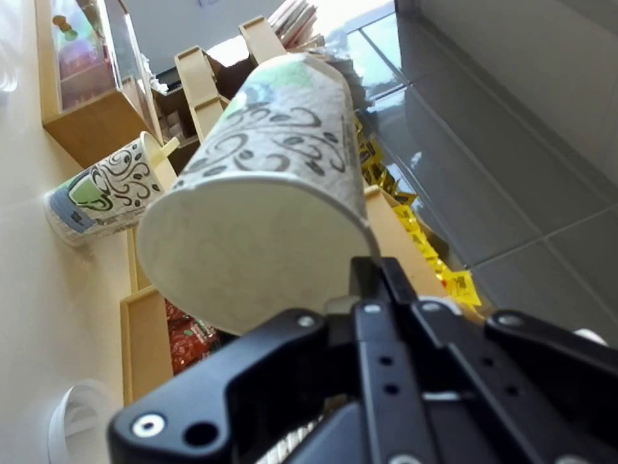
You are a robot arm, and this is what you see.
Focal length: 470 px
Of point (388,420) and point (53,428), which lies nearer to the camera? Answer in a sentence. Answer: It looks like point (388,420) is nearer.
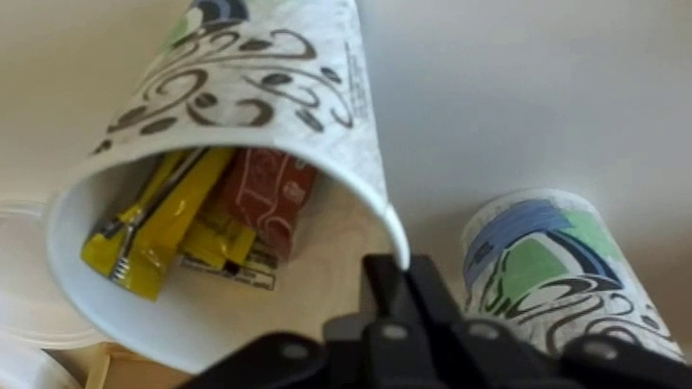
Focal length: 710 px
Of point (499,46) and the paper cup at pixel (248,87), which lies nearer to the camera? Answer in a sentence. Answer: It looks like the paper cup at pixel (248,87) is nearer.
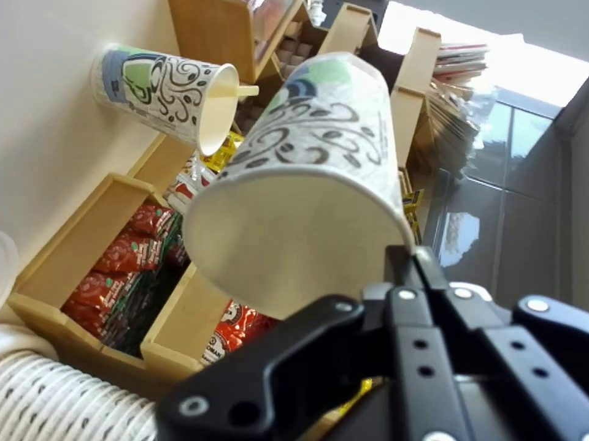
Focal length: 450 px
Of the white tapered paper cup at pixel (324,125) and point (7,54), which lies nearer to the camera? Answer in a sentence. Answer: It looks like the white tapered paper cup at pixel (324,125) is nearer.
